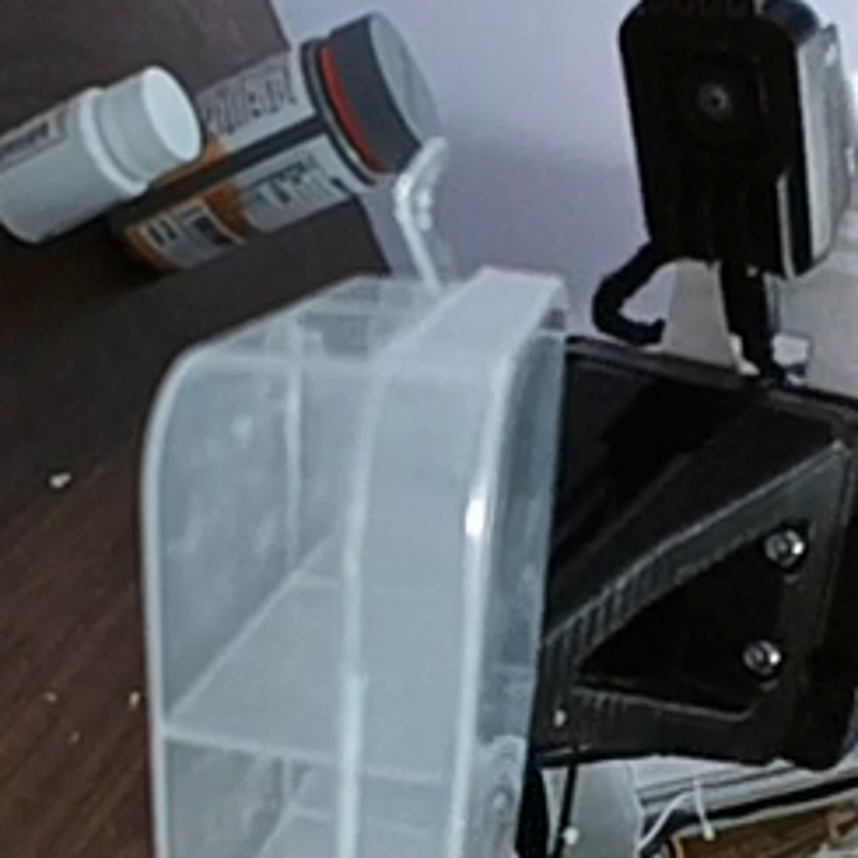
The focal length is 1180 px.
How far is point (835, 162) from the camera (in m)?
0.179
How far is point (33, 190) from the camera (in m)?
0.324
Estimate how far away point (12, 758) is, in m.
0.269
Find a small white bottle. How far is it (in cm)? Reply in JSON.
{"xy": [110, 141], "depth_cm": 31.2}
